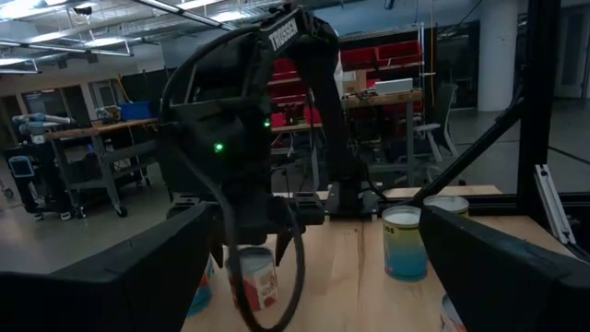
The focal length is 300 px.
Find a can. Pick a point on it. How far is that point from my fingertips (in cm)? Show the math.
Where the fingertips would meet: pixel (324, 220), depth ≈ 11.0 cm
Can: pixel (404, 252), depth ≈ 44.7 cm
Ahead = object depth − fingertip depth = 44.7 − 11.0 = 33.7 cm
Right of the fingertips ≈ 15.1 cm
Down from the fingertips ≈ 10.6 cm
Straight-line distance = √(ahead² + right² + down²) = √(33.7² + 15.1² + 10.6²) = 38.4 cm
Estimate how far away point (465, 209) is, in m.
0.458
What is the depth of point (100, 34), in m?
4.798
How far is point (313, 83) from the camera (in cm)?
54.4
